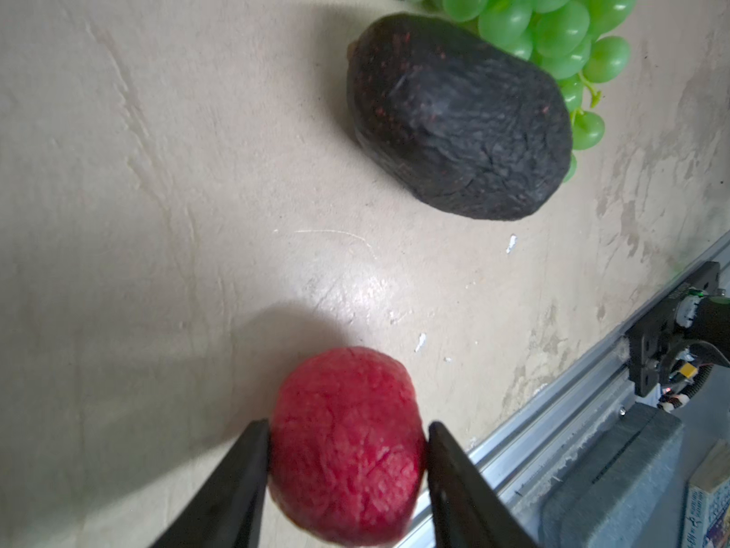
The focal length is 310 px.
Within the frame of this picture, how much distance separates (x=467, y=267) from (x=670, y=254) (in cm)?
28.6

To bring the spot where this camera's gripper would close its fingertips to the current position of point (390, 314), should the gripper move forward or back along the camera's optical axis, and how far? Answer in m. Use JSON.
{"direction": "forward", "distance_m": 0.051}

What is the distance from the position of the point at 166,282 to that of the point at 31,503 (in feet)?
0.23

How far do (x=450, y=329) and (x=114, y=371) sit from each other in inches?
5.77

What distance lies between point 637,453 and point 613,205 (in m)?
0.19

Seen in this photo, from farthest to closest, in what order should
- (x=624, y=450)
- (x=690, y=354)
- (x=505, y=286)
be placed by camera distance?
(x=690, y=354)
(x=624, y=450)
(x=505, y=286)

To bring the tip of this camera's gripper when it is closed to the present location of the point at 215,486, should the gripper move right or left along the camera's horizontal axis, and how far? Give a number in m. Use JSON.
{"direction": "left", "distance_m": 0.027}

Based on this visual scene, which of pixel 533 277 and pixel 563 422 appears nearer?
pixel 533 277

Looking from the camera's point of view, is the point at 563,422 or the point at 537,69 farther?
the point at 563,422

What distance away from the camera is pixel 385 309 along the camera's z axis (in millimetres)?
145

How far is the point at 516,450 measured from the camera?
8.79 inches

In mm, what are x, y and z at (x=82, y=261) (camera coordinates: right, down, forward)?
(-82, -3, 84)

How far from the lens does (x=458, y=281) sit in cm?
16.7

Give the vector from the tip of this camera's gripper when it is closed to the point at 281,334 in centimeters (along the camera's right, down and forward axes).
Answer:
(-2.7, -2.6, 2.4)

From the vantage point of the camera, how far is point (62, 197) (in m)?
0.08

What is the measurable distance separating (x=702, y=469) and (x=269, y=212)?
0.68m

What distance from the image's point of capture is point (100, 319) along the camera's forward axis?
0.290ft

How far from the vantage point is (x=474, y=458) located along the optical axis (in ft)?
0.66

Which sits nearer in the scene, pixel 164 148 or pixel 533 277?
pixel 164 148

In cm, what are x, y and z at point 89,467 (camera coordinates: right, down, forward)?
(-8.7, 5.7, 9.3)

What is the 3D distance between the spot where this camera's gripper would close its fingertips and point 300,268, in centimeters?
5.9

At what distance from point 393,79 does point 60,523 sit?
0.528 feet

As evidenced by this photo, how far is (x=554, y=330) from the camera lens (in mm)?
227

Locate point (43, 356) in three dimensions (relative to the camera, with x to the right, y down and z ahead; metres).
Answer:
(-0.092, 0.022, 0.083)

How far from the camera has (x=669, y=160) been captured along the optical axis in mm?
285

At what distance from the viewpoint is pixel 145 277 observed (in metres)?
0.09

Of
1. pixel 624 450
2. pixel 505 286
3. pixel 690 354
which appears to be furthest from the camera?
pixel 690 354
